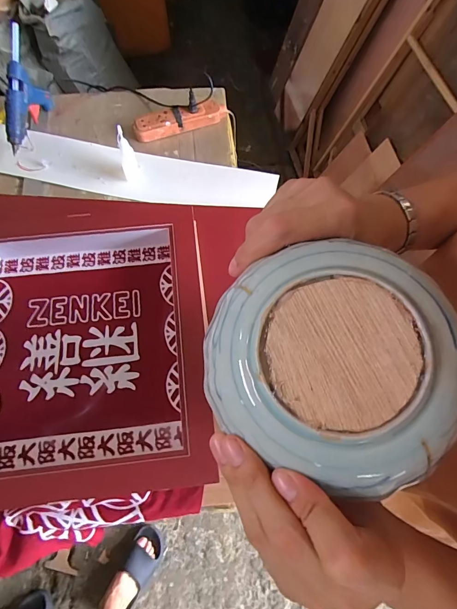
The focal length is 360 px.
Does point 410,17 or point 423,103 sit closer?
point 423,103

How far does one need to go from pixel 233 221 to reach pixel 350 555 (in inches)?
24.25

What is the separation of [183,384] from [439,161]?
3.434ft

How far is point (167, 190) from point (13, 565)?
691 mm

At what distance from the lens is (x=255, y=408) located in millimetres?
184

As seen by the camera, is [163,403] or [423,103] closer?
[163,403]

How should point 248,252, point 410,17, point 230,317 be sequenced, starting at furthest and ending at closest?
point 410,17 > point 248,252 > point 230,317

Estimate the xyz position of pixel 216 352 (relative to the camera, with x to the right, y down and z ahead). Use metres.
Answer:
(-0.007, 0.027, 0.201)

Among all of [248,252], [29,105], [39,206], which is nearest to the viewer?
[248,252]

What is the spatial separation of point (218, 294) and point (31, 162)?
20.18 inches

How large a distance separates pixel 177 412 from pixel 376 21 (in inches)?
62.84

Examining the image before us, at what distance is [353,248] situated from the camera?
20.1 centimetres

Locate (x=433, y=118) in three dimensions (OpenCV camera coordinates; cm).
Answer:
(66.1, -60.1, 116.4)

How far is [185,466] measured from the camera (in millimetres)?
479

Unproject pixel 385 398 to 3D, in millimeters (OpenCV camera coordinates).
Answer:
(73, 43, 166)

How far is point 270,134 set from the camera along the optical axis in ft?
6.004

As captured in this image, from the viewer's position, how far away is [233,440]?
0.189 meters

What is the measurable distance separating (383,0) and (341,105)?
0.398 meters

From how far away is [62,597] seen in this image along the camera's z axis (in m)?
1.092

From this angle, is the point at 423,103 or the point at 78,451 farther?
the point at 423,103

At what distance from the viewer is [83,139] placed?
0.801 metres

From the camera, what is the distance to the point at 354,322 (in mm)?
178

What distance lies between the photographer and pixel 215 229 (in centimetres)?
69.3
